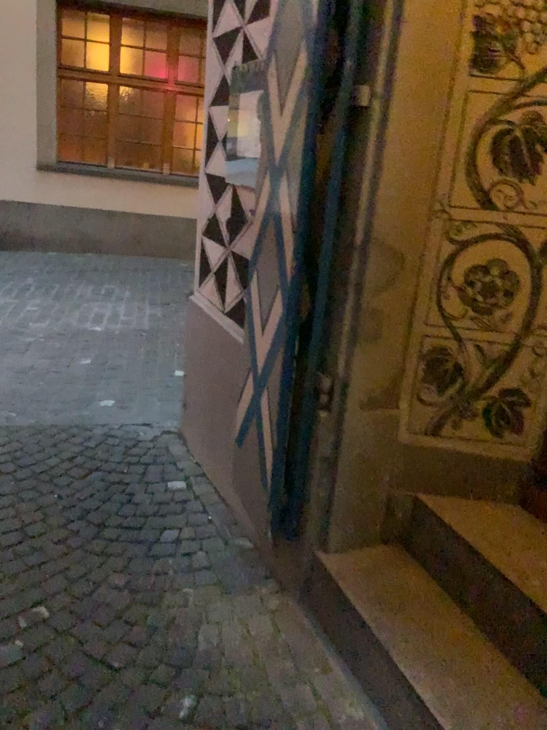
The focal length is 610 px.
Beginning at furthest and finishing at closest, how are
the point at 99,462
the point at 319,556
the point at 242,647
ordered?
1. the point at 99,462
2. the point at 319,556
3. the point at 242,647

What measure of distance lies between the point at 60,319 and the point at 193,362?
8.34ft

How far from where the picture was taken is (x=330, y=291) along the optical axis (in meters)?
1.62

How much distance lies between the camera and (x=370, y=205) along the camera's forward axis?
1.52 m

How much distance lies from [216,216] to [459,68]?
4.32 ft

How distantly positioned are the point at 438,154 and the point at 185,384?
1766mm

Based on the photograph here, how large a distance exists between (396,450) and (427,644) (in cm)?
51

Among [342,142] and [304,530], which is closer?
[342,142]

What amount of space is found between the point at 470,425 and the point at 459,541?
1.08 ft

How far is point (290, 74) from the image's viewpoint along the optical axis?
5.13 ft

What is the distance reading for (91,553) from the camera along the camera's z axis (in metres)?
2.10

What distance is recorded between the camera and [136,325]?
16.1 ft

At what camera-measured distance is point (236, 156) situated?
229 centimetres

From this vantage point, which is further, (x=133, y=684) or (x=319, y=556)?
(x=319, y=556)

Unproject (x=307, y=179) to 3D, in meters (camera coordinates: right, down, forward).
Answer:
(0.09, -0.46, 1.58)

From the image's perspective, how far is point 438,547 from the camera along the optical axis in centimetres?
172

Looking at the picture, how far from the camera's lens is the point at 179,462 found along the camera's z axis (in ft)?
9.13

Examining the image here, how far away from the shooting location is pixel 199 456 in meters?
2.76

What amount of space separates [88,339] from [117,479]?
2117 mm

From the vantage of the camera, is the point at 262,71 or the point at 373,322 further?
the point at 262,71

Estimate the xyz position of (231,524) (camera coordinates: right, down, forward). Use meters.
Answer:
(-0.16, 0.63, 2.29)

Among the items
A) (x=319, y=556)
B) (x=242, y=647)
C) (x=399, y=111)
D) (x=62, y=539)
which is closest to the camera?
(x=399, y=111)

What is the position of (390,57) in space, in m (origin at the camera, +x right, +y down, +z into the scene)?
(0.28, -0.71, 1.43)
